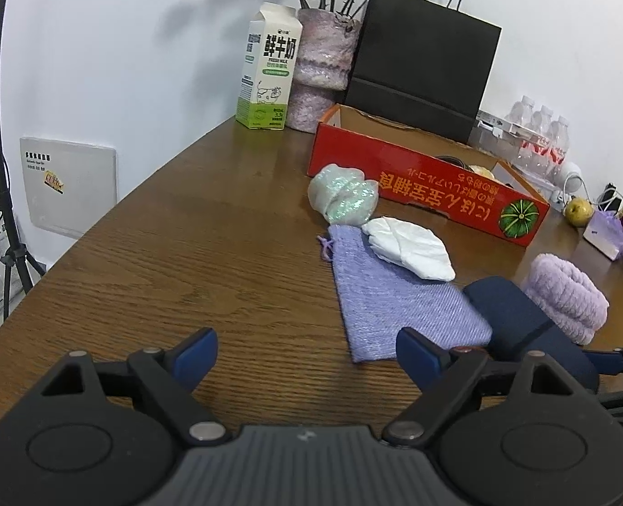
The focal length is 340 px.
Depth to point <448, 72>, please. 0.531 metres
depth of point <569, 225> 0.608 metres
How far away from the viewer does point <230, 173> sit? 0.378 metres
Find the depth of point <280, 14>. 0.481 metres
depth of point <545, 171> 0.664 metres
